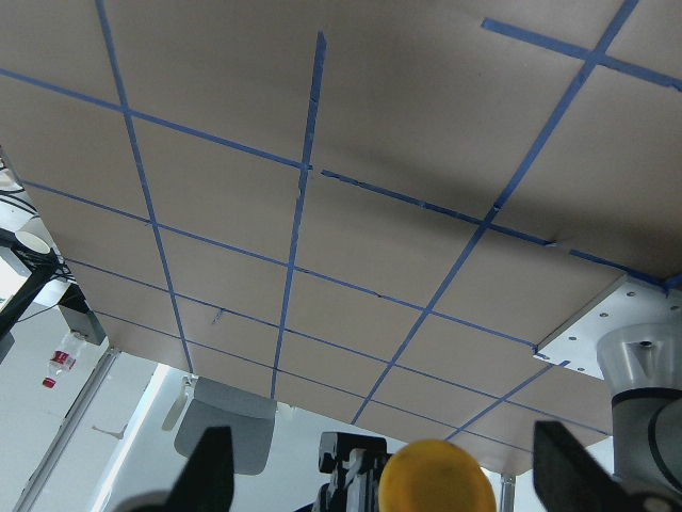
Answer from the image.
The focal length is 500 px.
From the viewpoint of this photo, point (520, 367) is 898 mm away.
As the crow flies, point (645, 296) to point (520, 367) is 307 mm.
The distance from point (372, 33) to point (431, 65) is 63 mm.
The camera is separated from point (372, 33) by 464 mm.
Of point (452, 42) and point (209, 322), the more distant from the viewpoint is point (209, 322).
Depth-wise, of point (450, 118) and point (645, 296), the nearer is point (450, 118).
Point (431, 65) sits 474 mm from the camera.
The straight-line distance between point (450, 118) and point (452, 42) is 85 mm.
